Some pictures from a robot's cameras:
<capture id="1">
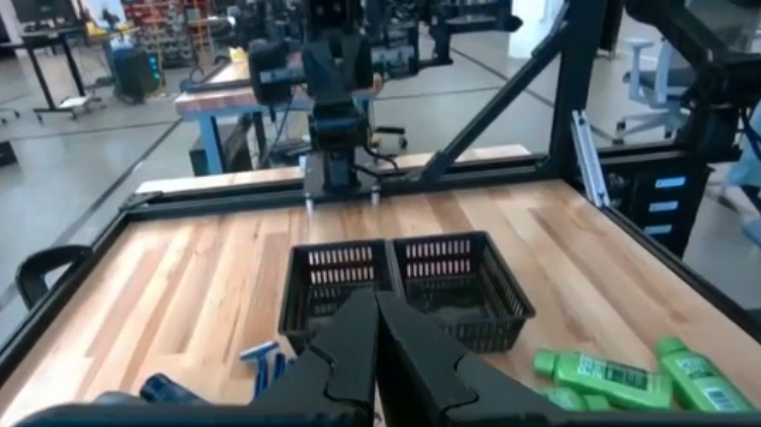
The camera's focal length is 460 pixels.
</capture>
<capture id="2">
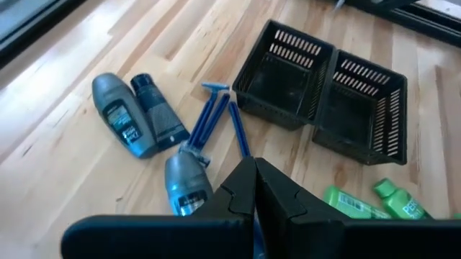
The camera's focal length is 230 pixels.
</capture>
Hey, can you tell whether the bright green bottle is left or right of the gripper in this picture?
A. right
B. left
A
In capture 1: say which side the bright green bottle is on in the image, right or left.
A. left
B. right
B
